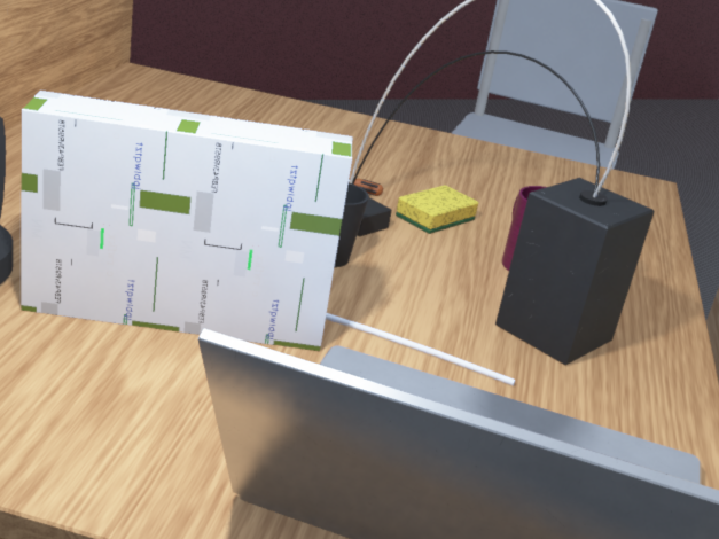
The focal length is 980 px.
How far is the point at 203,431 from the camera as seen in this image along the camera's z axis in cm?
81.9

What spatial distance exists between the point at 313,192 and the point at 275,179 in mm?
36

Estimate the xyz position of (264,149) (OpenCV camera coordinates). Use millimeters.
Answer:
(-84, -105, 862)

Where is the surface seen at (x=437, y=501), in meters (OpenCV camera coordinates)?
(0.050, 0.149, 0.634)

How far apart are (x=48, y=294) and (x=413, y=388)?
357mm

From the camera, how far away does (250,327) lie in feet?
3.100

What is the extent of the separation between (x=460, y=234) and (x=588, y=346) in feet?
0.927

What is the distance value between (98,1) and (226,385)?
107.4cm

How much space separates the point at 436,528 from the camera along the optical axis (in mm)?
667

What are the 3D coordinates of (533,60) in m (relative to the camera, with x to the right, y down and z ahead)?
(0.188, -0.226, 1.068)

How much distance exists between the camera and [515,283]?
1.028 metres

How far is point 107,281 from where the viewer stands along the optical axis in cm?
92.1

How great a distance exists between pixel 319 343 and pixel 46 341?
25.6 cm

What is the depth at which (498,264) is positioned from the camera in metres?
1.198

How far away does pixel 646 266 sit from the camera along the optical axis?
1262 mm

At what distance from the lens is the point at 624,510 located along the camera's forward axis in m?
0.558

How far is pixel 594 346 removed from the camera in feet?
3.418
